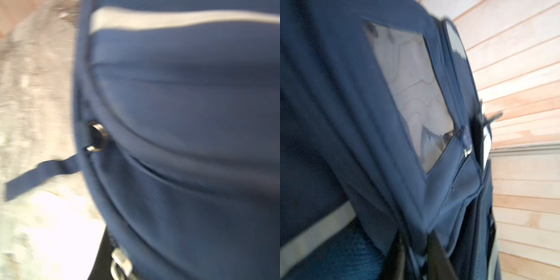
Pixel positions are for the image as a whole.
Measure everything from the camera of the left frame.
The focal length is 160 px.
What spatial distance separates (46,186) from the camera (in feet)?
0.629

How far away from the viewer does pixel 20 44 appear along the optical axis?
0.316 meters

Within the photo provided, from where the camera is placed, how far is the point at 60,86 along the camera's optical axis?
0.833ft

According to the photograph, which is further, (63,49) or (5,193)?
(63,49)

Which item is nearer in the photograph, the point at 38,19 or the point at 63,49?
the point at 63,49

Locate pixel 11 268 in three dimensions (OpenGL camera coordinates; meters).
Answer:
(-0.146, -0.138, -0.161)

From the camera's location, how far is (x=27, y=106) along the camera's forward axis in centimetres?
24.6

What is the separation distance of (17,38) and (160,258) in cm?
47.6

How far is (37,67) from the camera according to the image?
0.915 ft

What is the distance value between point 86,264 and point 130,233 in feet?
0.347

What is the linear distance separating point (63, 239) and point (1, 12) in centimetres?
52.5

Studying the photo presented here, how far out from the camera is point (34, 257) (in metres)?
0.164

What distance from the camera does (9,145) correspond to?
0.724ft

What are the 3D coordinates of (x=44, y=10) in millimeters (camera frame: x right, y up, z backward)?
(-238, 301, -353)

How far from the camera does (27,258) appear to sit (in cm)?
16.4

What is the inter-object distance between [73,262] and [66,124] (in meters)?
0.163

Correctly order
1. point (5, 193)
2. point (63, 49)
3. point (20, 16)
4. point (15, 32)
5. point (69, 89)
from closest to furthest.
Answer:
point (5, 193) < point (69, 89) < point (63, 49) < point (15, 32) < point (20, 16)
